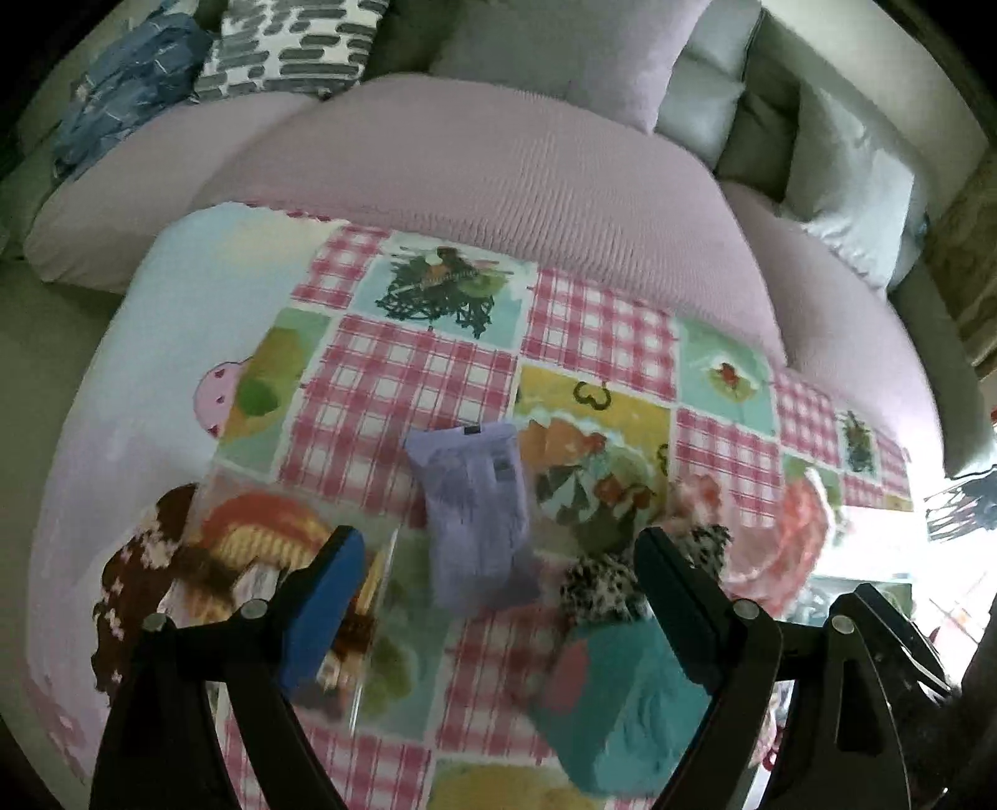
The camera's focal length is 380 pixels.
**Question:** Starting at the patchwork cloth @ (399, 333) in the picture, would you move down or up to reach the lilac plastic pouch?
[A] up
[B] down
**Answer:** [B] down

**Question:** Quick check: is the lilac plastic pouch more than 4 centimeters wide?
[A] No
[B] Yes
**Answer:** [B] Yes

